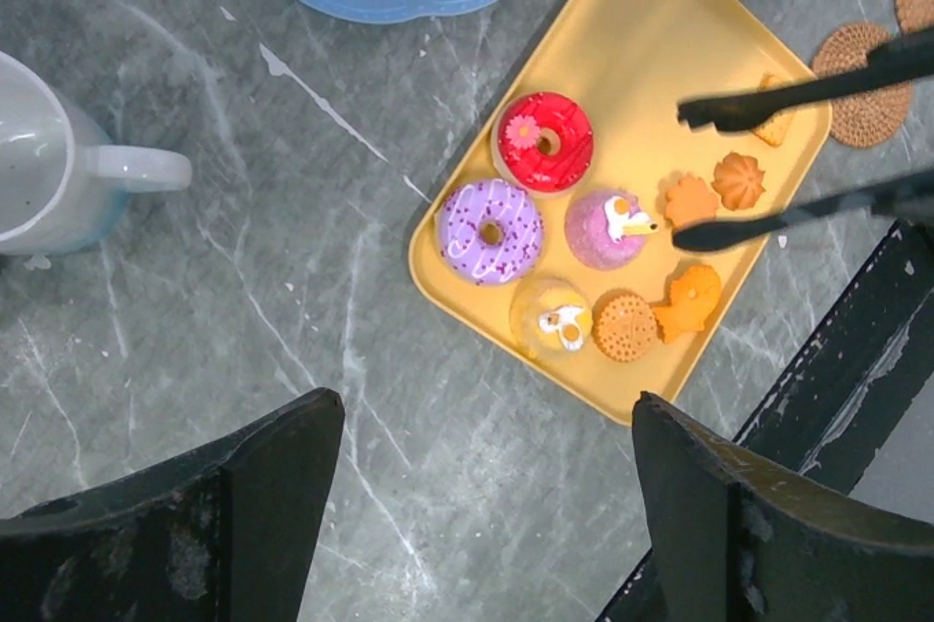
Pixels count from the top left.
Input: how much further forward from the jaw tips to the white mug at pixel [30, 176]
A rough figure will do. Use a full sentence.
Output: The forward offset of the white mug at pixel [30, 176] from the gripper's fingertips along the approach axis is 19cm.
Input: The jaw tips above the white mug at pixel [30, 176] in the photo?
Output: No.
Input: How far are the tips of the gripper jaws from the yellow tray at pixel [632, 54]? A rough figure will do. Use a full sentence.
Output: The yellow tray at pixel [632, 54] is located 36cm from the end effector's fingertips.
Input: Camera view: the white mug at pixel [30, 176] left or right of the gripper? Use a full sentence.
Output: Compared with the jaws, the white mug at pixel [30, 176] is off to the left.
